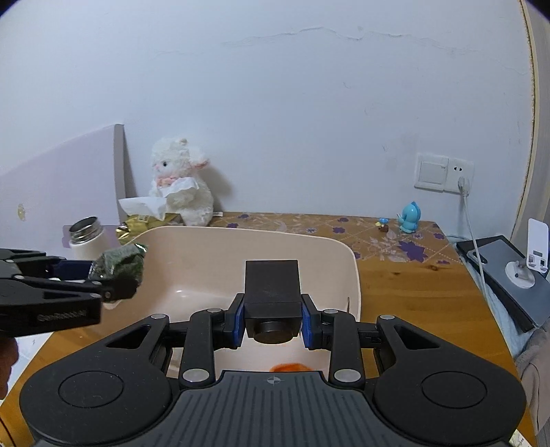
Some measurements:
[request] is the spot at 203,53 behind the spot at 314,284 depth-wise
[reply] yes
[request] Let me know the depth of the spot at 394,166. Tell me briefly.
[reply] From the lens, the spot at 394,166 is about 55.4 cm away.
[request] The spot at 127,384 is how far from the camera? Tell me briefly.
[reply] The spot at 127,384 lies at roughly 4.7 cm from the camera.
